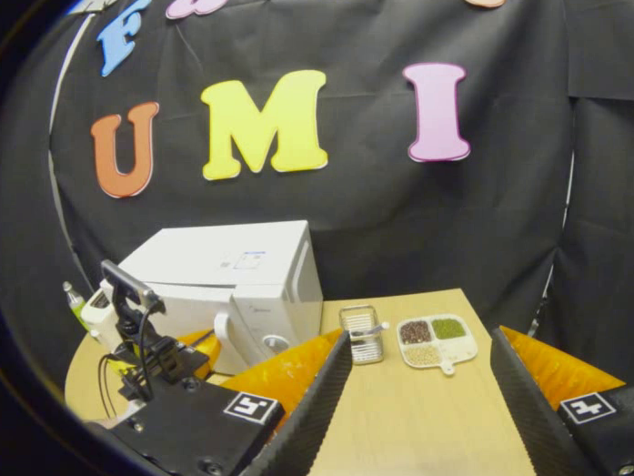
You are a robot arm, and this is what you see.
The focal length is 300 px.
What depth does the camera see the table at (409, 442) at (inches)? 13.5 in
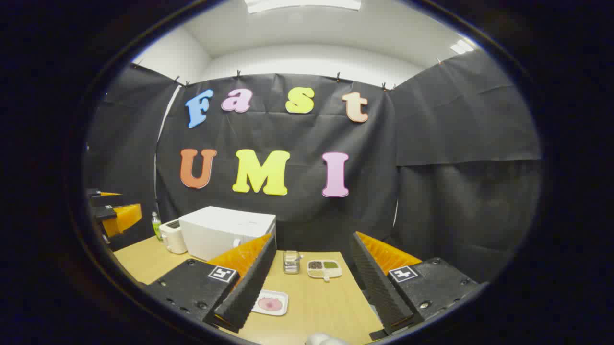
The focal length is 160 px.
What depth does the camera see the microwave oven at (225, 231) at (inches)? 20.0 in
